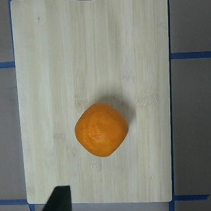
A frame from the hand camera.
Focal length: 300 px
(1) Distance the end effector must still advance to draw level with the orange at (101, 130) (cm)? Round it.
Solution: 25
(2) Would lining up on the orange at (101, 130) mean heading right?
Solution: no
